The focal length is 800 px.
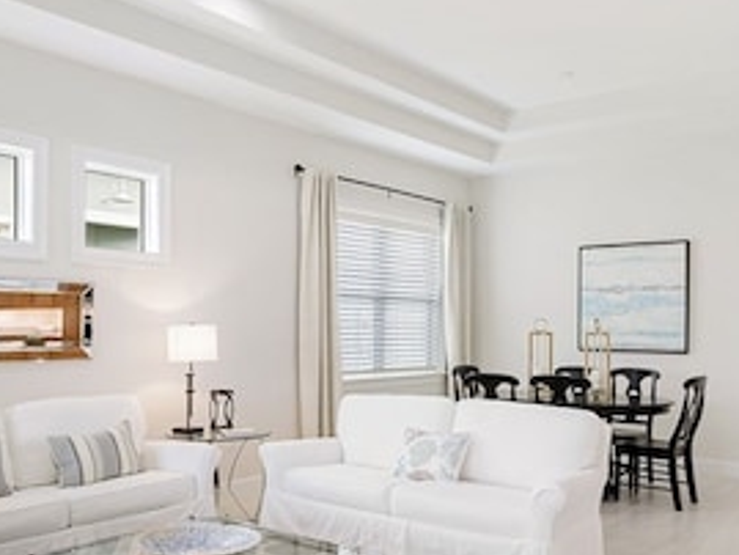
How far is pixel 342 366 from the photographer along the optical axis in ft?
23.1

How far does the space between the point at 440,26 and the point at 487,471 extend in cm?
293

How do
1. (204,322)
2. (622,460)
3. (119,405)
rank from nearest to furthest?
(119,405) → (204,322) → (622,460)

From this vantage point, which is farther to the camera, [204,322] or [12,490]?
[204,322]

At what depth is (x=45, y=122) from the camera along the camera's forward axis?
4919 mm

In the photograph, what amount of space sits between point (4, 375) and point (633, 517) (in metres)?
4.26

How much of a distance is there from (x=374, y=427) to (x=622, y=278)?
3.84 metres

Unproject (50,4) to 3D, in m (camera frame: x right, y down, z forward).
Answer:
(-1.70, -1.44, 4.30)

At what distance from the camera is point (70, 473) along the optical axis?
168 inches

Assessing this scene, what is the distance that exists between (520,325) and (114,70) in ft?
16.4

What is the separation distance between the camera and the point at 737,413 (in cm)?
716

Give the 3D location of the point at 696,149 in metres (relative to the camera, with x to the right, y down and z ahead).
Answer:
(2.96, -1.14, 7.54)

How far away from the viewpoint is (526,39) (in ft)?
18.9

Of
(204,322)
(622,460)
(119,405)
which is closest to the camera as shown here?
(119,405)

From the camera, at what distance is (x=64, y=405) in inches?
181

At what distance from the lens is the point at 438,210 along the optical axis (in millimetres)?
8429

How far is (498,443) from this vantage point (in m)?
4.52

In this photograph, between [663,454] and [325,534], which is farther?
[663,454]

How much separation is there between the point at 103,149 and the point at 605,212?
16.2 feet

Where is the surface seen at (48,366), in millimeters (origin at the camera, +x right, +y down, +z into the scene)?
(-1997, 561, 4875)

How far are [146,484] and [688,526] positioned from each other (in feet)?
11.6

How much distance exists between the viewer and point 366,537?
4.36 m

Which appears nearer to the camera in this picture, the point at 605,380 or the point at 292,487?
the point at 292,487
